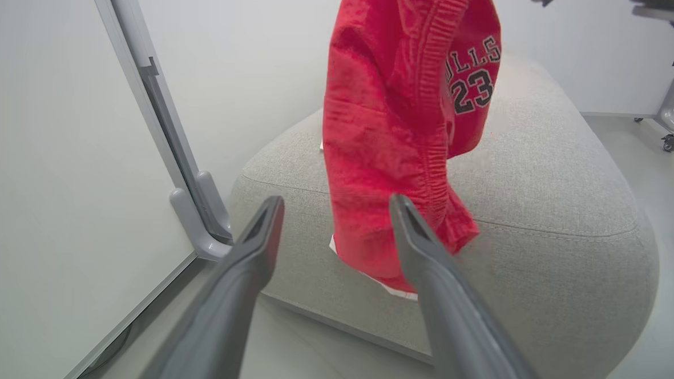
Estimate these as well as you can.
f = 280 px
What is the distance between the spot at (279, 88) and the seat at pixel (551, 186), measured point to point? I need it in centimetres. Roughly is fine. Say it as you would aloud.
=> Eighty-two centimetres.
What's the 3D distance the spot at (84, 55) to the spot at (41, 224)? I need it in centimetres. Roughly is fine. Say it as you would aloud.
=> Twenty-seven centimetres.
Need the camera-distance difference: the spot at (633, 64) minus the spot at (319, 375). I need it in centimetres. Roughly is fine. Say it as you would aloud.
=> Forty-eight centimetres.
How far into the scene is the seat at pixel (551, 186), counting from the camera? I need it in centimetres. Roughly is fine. Say it as you would aloud.
=> Twenty-eight centimetres.
In this image, which is closer: the spot at (84, 55) or the spot at (132, 361)?
=> The spot at (84, 55).
how far away is the spot at (628, 325) from the camera in this shot
I need it in centimetres. Roughly is fine. Say it as you would aloud.
=> Twenty-five centimetres.
Camera-to-spot at (41, 224) range? I need it in centimetres. Roughly is fine. Say it as you would aloud.
=> Forty-one centimetres.
